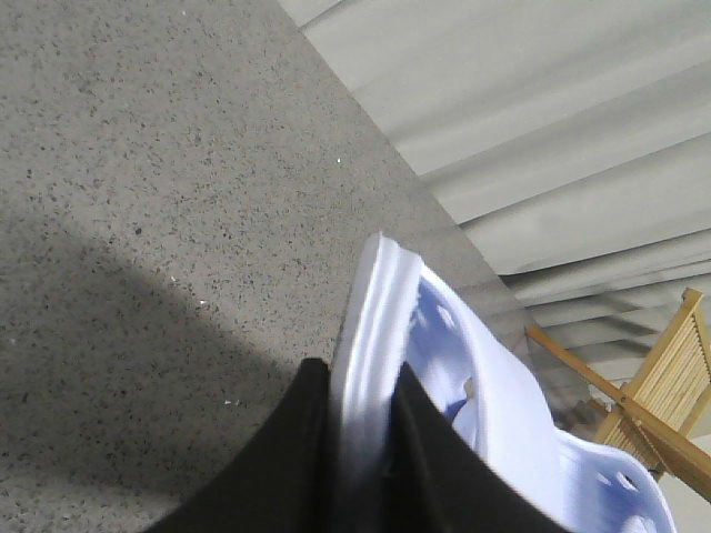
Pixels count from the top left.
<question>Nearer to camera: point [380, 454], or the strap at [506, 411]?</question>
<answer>Point [380, 454] is nearer the lens.</answer>
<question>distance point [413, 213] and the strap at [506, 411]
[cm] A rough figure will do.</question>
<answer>I get 54 cm.</answer>
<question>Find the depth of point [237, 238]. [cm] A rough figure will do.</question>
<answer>It's about 38 cm away.</answer>
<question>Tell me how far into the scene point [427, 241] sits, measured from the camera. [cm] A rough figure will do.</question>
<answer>68 cm from the camera.</answer>
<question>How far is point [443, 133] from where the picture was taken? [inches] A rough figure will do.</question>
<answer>Roughly 25 in from the viewpoint.</answer>
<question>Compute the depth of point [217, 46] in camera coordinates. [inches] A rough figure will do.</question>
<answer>It's 16 in away.</answer>
